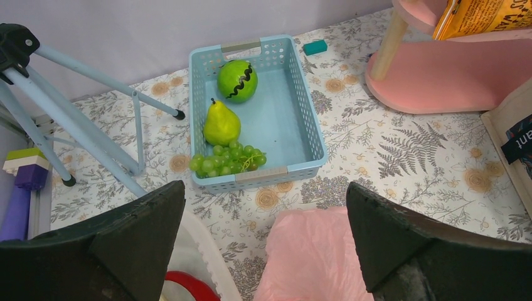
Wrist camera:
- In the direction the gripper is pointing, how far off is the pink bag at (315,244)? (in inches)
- Estimated 1.0 in.
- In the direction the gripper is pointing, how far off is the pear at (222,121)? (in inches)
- Estimated 10.2 in.
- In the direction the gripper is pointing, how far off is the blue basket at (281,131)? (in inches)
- Estimated 11.5 in.
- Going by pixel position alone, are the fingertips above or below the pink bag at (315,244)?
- The fingertips appear above the pink bag at (315,244) in the photo.
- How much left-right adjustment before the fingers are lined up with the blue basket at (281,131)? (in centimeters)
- 3.0 cm to the right, approximately.
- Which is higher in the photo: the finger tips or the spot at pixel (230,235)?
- In the photo, the finger tips appear higher than the spot at pixel (230,235).
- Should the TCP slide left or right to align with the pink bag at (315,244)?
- I'd say right.
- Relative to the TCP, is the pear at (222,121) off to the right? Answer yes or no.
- no
